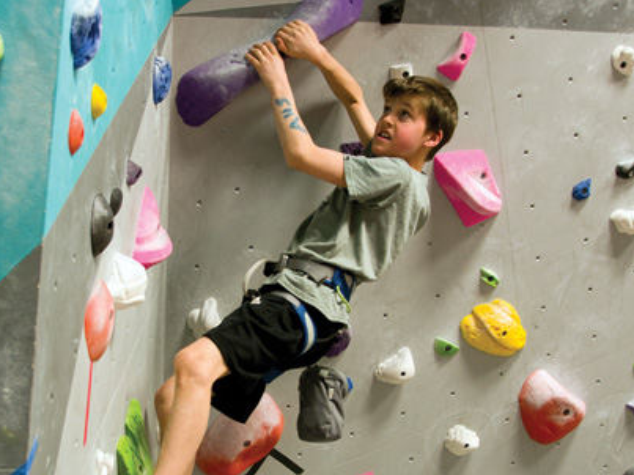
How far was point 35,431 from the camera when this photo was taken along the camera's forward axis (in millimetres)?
1359

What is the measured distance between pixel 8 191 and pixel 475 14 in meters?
1.82

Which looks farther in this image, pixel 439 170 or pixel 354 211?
pixel 439 170

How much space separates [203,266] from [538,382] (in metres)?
1.22

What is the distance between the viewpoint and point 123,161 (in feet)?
6.24

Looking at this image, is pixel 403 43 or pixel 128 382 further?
pixel 403 43

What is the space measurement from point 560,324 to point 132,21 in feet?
5.98

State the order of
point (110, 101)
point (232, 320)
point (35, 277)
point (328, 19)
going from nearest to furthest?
point (35, 277), point (110, 101), point (232, 320), point (328, 19)

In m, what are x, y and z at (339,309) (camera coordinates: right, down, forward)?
(0.05, 0.18, 2.16)

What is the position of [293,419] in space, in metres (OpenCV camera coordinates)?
(-0.08, 0.60, 2.86)

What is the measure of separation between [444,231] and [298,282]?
0.85 meters

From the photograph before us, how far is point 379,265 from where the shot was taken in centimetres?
224

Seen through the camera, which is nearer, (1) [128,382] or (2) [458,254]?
(1) [128,382]

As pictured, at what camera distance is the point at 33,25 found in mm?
1289

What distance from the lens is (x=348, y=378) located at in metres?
2.86

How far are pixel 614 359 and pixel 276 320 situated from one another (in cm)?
155

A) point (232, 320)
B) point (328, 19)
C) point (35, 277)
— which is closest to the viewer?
point (35, 277)

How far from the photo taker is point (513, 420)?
9.96 feet

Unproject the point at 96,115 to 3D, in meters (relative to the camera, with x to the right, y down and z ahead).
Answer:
(-0.41, -0.23, 1.58)

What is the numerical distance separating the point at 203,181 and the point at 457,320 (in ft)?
3.16

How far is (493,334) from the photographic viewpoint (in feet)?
9.47

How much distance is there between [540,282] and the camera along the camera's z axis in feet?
9.66

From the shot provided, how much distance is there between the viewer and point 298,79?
2.64m
